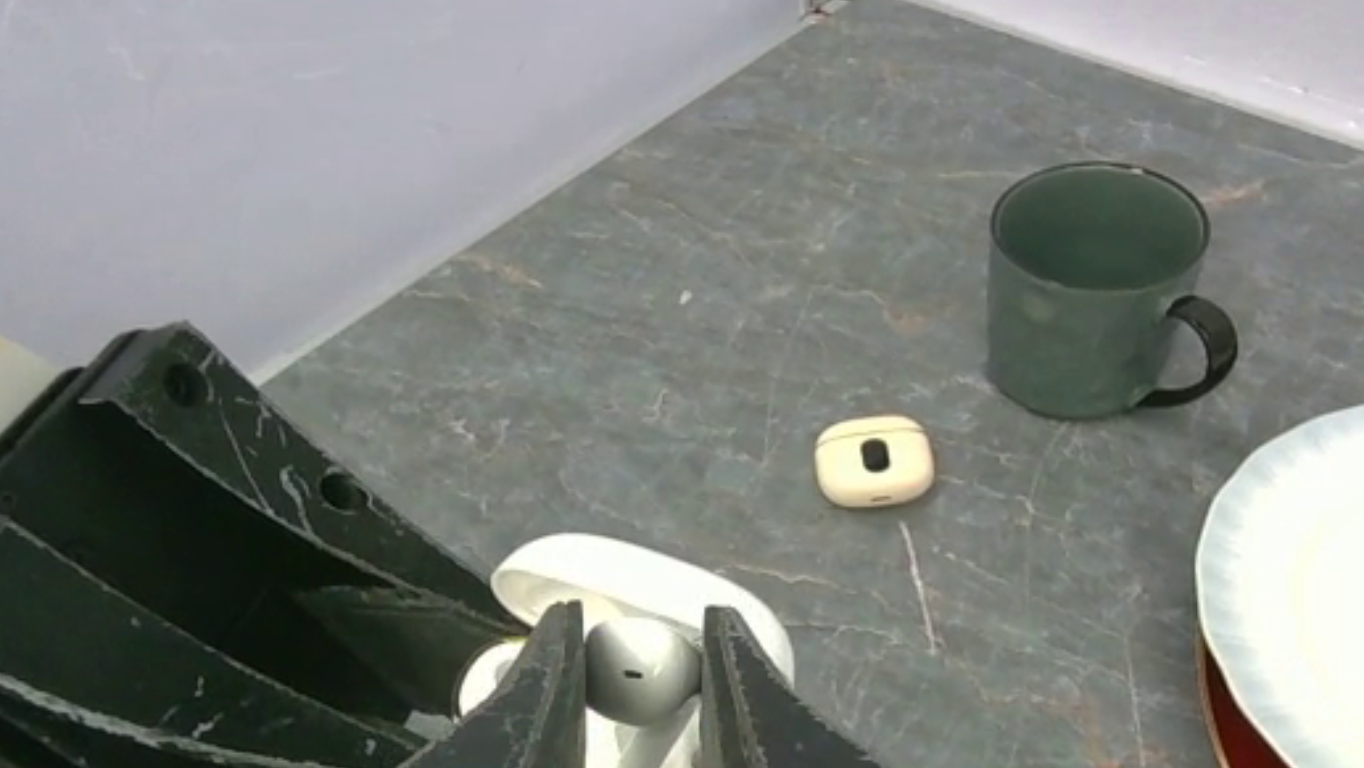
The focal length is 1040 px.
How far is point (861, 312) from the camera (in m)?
0.56
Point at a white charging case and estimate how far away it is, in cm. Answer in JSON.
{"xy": [618, 579], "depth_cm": 16.7}
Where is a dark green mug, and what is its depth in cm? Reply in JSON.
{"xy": [1098, 244], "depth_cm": 48.5}
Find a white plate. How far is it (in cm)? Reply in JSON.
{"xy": [1357, 542], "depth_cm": 40.0}
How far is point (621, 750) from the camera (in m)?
0.16
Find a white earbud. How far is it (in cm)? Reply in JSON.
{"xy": [642, 661], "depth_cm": 14.7}
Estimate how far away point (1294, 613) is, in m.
0.38
